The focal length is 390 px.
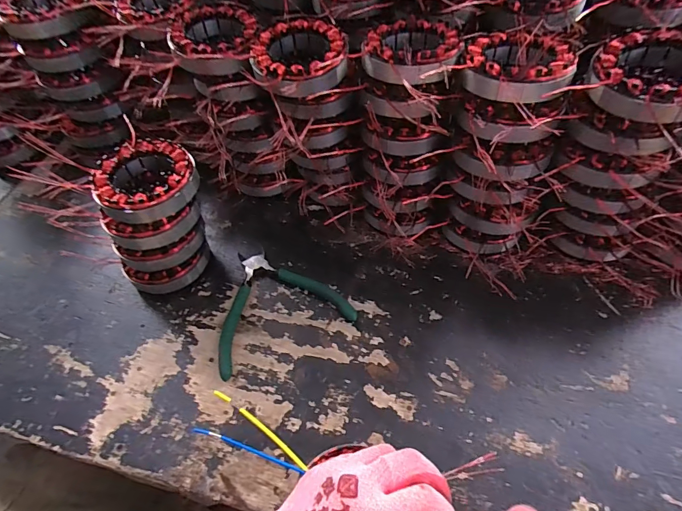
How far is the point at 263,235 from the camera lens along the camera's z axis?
0.46 m

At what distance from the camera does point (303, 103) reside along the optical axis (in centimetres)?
35.8

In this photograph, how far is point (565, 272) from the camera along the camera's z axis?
1.321 feet

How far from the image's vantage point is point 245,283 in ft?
1.36

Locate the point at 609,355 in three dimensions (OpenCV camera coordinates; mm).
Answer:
(240, 90, 349)

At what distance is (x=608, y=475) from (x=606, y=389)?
0.07m

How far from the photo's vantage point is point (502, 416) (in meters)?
0.32

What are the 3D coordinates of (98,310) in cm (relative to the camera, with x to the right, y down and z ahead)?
(-25.2, 5.8, 40.5)

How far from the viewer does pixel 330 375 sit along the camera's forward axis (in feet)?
1.17

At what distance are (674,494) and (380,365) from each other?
0.23m

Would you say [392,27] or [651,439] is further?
[392,27]

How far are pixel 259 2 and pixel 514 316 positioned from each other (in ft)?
1.47

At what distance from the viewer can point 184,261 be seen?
1.314ft

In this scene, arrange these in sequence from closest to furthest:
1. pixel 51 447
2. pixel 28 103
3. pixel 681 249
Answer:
1. pixel 51 447
2. pixel 681 249
3. pixel 28 103

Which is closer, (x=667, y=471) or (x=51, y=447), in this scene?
(x=667, y=471)

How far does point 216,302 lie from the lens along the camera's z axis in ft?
1.34

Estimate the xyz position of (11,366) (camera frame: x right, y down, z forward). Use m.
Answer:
(-0.317, 0.107, 0.376)

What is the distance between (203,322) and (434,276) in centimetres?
24.3

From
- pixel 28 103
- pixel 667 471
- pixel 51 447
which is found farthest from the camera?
pixel 28 103

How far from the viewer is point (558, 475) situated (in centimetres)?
29.5

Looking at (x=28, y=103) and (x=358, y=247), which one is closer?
(x=358, y=247)

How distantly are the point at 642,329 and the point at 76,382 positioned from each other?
0.52m

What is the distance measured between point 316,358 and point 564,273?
267mm
